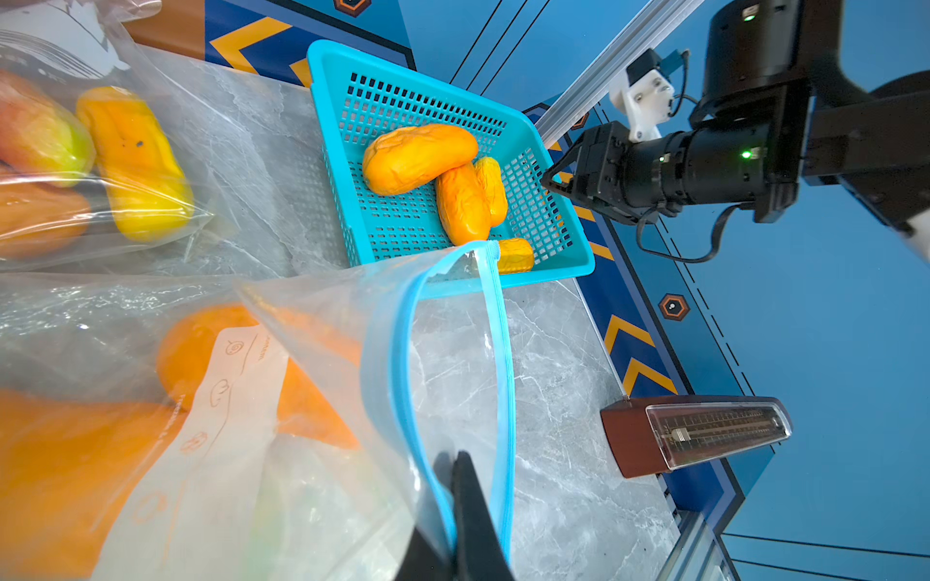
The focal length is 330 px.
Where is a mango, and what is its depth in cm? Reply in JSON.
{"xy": [150, 194], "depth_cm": 23.7}
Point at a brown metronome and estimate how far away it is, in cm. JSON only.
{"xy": [670, 432], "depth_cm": 44.8}
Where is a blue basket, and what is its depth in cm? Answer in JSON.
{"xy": [373, 98], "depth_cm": 37.6}
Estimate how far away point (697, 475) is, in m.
0.563
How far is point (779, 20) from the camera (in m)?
0.208
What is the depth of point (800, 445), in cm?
46.4
